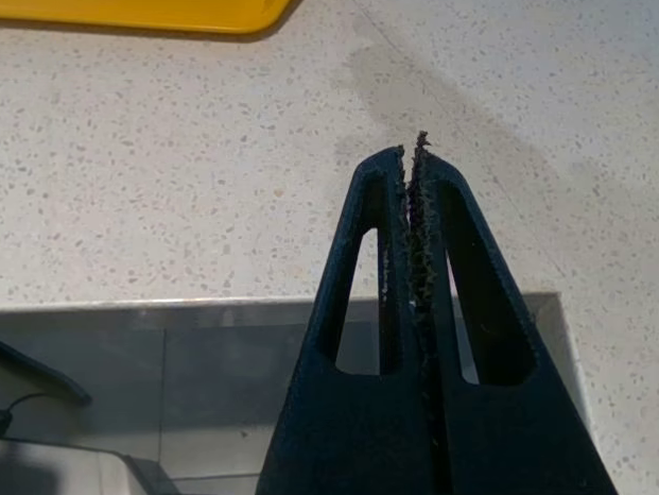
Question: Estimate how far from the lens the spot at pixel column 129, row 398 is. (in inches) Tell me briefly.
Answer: Close to 45.3 in.

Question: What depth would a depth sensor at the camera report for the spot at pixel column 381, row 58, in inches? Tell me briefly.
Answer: 16.3 in or so.

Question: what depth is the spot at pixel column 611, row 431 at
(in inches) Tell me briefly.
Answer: About 13.2 in.

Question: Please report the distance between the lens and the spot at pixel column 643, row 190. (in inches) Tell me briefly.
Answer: The depth is 15.5 in.

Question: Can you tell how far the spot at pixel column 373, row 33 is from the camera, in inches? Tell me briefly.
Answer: The spot at pixel column 373, row 33 sits about 16.6 in away.

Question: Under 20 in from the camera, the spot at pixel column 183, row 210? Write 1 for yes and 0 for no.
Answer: 1

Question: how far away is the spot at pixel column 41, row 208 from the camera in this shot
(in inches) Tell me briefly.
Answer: It's about 13.9 in away.

